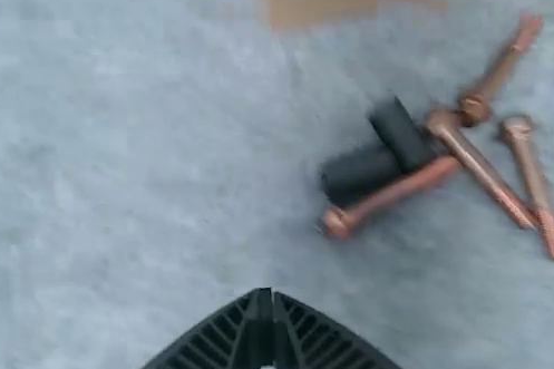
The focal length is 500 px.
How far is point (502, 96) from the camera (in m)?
0.264
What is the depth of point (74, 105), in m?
0.248
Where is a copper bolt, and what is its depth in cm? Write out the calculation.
Pixel: (517, 129)
Edge pixels: (514, 117), (551, 256)
Span in pixels = √((551 - 514)² + (256 - 117)²) = 144 px
Real span ≈ 7.1 cm
Depth = focal length × real span / span in pixels = 500 × 7.1 / 144 = 24.7 cm
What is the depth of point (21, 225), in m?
0.237
